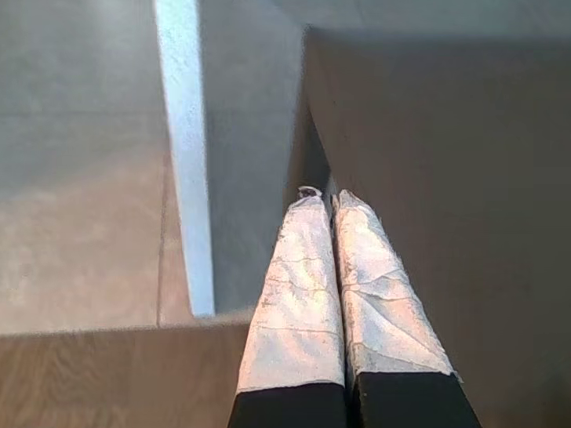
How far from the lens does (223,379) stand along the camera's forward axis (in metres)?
0.838

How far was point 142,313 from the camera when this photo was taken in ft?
2.967

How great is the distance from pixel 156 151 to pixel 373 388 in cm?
118.1

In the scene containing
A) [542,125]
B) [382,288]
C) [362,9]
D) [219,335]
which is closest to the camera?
[382,288]

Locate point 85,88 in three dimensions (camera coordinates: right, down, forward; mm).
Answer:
(-521, -327, 1350)

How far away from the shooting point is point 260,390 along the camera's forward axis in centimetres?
7.7

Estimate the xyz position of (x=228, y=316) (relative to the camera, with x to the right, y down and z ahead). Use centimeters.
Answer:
(-10.2, 18.7, 91.9)

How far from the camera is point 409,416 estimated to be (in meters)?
0.072

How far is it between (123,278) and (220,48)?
33.29 inches

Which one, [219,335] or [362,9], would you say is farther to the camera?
[362,9]

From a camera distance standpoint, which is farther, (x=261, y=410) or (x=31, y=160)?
(x=31, y=160)

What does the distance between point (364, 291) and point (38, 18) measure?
176.8 cm

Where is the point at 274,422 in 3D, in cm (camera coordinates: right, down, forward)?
(-0.2, 3.0, 7.2)

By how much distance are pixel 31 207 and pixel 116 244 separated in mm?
209

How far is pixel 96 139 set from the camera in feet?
3.979

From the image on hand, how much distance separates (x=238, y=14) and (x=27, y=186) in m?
0.923

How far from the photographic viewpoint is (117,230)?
1.029 metres

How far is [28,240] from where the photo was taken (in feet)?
3.245

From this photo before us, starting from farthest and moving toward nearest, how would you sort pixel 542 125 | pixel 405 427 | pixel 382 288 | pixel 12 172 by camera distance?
pixel 12 172, pixel 542 125, pixel 382 288, pixel 405 427

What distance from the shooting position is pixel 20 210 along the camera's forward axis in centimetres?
104.1

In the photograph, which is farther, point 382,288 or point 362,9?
point 362,9

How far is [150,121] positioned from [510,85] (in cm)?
100.1

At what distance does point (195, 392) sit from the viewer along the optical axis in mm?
818
